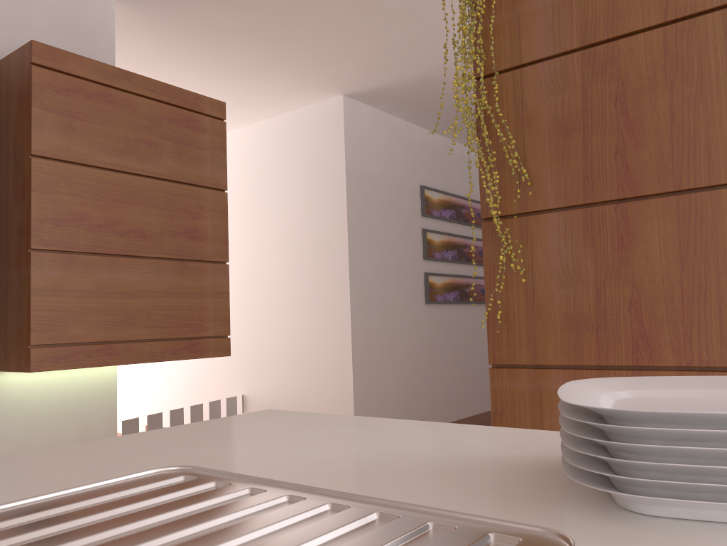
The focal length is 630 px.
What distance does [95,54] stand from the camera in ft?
9.48

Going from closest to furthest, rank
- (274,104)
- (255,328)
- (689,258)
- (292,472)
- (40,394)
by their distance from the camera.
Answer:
(292,472), (689,258), (40,394), (274,104), (255,328)

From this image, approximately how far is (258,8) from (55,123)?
1.26 meters

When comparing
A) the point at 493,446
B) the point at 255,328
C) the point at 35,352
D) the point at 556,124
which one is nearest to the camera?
the point at 493,446

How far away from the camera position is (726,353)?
137 cm

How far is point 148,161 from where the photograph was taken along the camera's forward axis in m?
2.64

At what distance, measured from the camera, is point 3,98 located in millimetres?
2416

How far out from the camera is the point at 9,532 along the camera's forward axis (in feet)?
1.42

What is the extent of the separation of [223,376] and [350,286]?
1.46 meters

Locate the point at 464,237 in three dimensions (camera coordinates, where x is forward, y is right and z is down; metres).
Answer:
(5.54, 0.89, -0.32)

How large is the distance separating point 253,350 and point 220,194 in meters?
2.09

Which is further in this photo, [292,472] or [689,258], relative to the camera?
[689,258]

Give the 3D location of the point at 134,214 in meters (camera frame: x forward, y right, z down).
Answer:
(2.57, -0.93, -0.24)

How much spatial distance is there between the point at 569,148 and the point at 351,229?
276cm

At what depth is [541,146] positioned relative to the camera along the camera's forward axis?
165cm

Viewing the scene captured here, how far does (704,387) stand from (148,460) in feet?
1.74

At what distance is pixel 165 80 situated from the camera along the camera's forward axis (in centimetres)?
398

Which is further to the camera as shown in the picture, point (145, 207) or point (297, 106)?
point (297, 106)

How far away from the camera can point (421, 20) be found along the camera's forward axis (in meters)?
3.30

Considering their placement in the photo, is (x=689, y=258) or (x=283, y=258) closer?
(x=689, y=258)

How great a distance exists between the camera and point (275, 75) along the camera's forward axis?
3.96 m

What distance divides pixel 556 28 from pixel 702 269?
715 mm

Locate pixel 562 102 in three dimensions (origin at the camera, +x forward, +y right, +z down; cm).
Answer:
(162, 51, -44)
